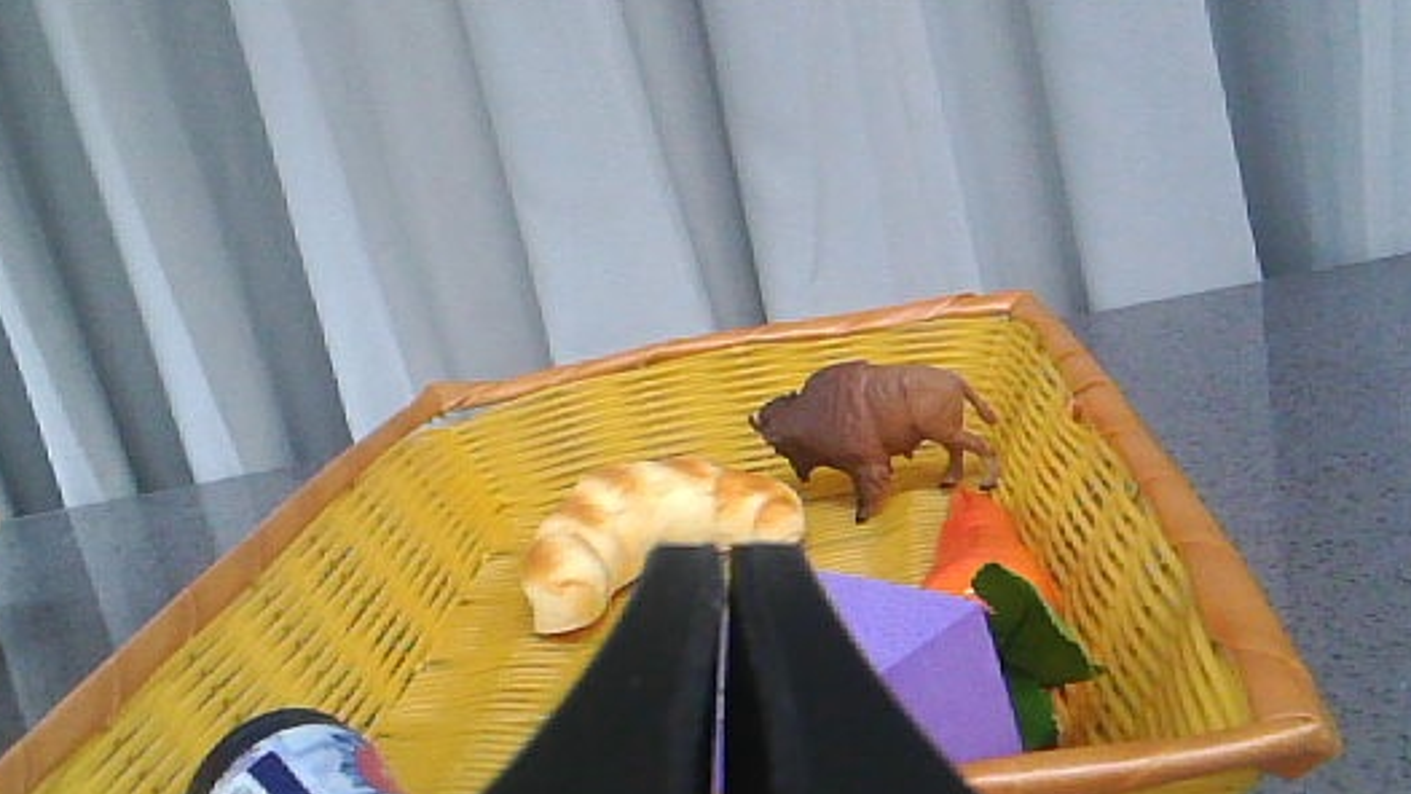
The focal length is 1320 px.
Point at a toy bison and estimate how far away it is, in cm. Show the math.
Position in the image: (854, 417)
Endpoints: (859, 361), (890, 483)
Size in the image = sqrt((890 - 859)^2 + (483 - 361)^2) = 126 px
Real size ≈ 5.1 cm
Distance from the camera = focal length * real size / size in the image = 1320 * 5.1 / 126 = 53.4 cm
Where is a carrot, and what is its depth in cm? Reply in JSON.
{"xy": [980, 535], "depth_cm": 38.7}
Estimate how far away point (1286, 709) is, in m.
0.23
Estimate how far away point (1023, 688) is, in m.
0.30
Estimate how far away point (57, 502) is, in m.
0.86
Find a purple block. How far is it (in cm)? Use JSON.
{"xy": [926, 642], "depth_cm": 28.2}
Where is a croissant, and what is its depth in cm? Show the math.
Position in the image: (591, 548)
Endpoints: (522, 576), (766, 478)
Size in the image = sqrt((766 - 522)^2 + (576 - 478)^2) = 263 px
Real size ≈ 10.2 cm
Distance from the camera = focal length * real size / size in the image = 1320 * 10.2 / 263 = 51.2 cm
